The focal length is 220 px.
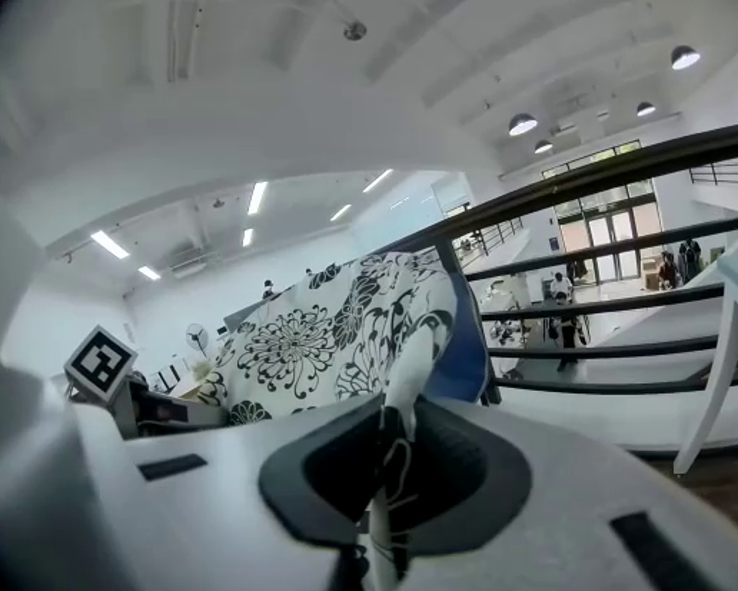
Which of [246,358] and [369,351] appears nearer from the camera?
[369,351]

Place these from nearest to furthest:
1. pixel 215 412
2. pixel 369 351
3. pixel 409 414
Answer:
pixel 409 414 → pixel 369 351 → pixel 215 412

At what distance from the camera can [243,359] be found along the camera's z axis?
0.237m

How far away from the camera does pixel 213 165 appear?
152.2 cm

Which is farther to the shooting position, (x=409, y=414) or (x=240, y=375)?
(x=240, y=375)

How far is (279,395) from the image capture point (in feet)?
0.652

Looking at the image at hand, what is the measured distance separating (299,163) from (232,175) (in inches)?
27.16

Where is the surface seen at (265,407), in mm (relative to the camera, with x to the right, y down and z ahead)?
(-107, 112, 199)

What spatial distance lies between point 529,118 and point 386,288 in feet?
13.683

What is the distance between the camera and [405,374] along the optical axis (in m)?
0.098

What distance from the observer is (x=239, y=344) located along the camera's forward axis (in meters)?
0.251

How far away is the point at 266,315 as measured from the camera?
0.857ft

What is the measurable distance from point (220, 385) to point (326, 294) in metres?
0.169

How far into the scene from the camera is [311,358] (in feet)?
0.655

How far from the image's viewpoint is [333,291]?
0.722 ft

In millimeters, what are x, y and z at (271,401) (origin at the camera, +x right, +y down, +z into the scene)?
(-100, 105, 200)

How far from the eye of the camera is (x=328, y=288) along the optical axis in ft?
0.745

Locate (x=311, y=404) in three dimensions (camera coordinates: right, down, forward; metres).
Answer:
(-0.052, 0.095, 0.179)

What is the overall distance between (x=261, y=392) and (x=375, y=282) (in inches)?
6.54

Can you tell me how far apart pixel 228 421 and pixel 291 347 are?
0.397 ft

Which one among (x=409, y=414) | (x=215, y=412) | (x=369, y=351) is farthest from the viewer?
(x=215, y=412)

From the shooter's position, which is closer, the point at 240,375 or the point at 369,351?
the point at 369,351

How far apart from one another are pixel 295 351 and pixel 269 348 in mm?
42
